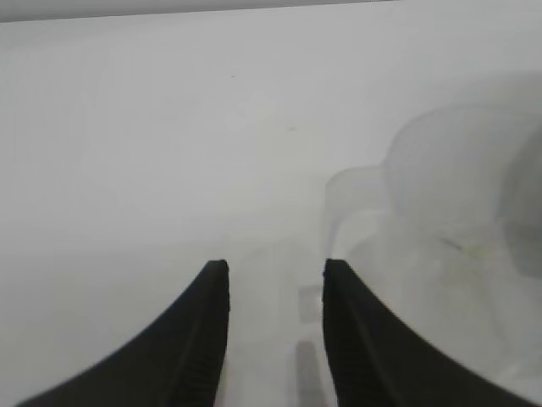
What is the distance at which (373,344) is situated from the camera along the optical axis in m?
0.080

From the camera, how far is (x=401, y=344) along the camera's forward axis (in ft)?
0.263

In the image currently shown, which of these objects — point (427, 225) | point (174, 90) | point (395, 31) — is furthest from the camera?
point (395, 31)

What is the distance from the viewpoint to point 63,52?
1.110ft

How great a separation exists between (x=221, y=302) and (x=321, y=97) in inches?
8.32

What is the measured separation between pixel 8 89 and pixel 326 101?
218mm

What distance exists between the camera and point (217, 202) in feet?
0.737

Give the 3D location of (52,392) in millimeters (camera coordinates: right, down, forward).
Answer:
(-32, 29, 63)

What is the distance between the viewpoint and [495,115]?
0.273 meters

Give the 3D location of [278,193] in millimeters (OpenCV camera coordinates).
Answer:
(1, 1, 229)

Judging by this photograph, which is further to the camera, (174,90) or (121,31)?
(121,31)

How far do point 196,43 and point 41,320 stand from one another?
240mm

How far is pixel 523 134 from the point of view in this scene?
0.852 ft

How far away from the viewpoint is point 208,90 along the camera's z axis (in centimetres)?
29.9

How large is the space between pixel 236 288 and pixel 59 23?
12.30 inches

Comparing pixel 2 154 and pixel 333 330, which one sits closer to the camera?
pixel 333 330

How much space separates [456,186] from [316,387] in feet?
0.423

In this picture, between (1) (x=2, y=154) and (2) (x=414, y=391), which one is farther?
(1) (x=2, y=154)

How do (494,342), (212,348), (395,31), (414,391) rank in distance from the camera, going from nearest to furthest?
1. (414,391)
2. (212,348)
3. (494,342)
4. (395,31)

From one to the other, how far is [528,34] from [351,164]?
0.219m

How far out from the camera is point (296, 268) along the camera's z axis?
0.643ft

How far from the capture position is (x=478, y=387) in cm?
6.7

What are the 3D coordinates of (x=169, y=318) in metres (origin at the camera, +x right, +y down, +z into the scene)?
(-0.021, 0.025, 0.088)
